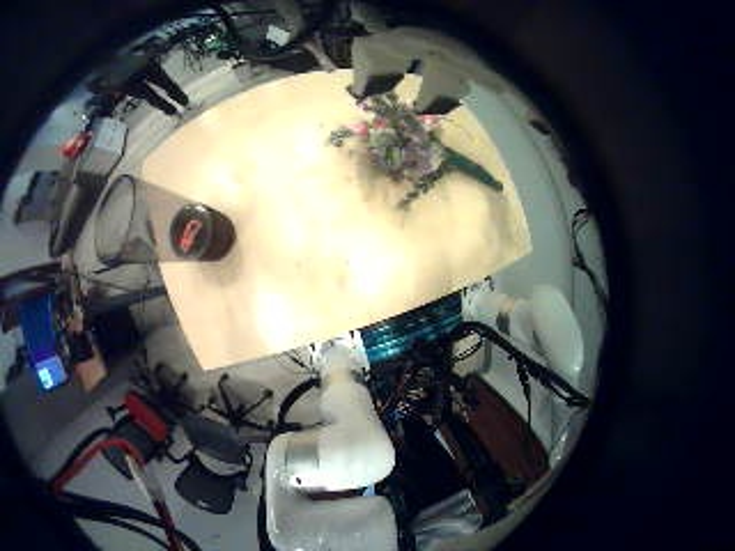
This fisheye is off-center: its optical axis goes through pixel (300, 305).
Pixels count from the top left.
1. The spot at (x=322, y=400) is how far from the camera?
about 28.4 cm
2. Need the closer of the spot at (x=240, y=441) and the spot at (x=318, y=219) to the camera.
the spot at (x=318, y=219)
3. What's the 3D distance the spot at (x=400, y=439) to the spot at (x=423, y=357)?
about 54.9 cm
4. How far is the spot at (x=322, y=400) to the spot at (x=318, y=219)?
about 36.1 cm
5. Would you say the spot at (x=400, y=439) sits under 30 cm away from the camera? Write 1 for yes and 0 for no.
0
6. Answer this for the image: the spot at (x=279, y=198) closer to the camera than the spot at (x=423, y=357)? Write 1 for yes and 0 for no.
1
7. Distance from the spot at (x=329, y=301) to the spot at (x=240, y=441)?
about 104.1 cm
